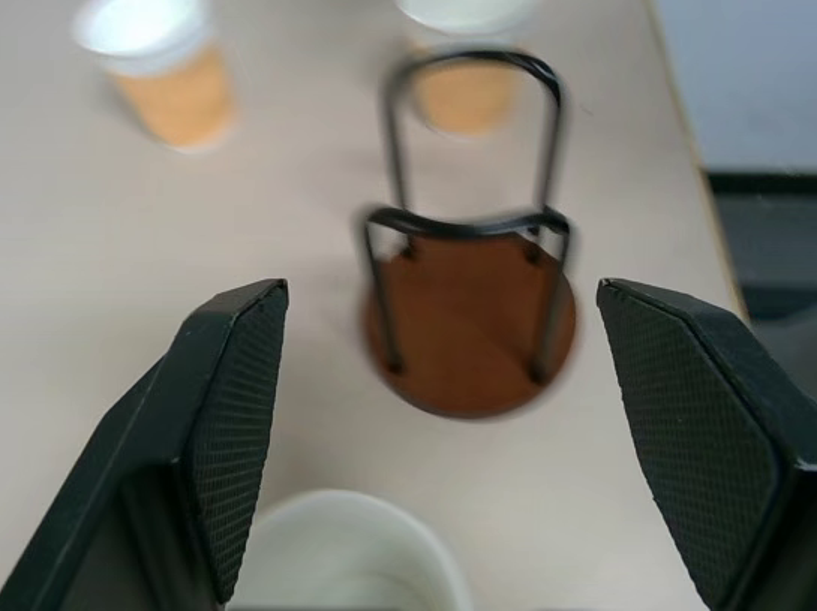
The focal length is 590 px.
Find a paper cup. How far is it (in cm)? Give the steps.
Location: (149, 33)
Endpoints: (124, 95), (214, 23)
Size in pixels = sqrt((214 - 124)^2 + (95 - 23)^2) = 115 px
Actual size: about 6.9 cm
Depth = focal length * actual size / size in pixels = 590 * 6.9 / 115 = 35.4 cm
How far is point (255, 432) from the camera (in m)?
0.08
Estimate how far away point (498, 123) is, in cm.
35.8
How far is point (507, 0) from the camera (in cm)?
31.0
